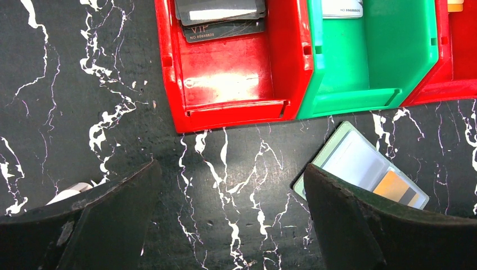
* **the green bin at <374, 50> range from camera:** 27.5 cm
* **the green bin side relative to gripper (left/right):** right
* **fingertips to the thin card at <225, 29>:** 16.8 cm
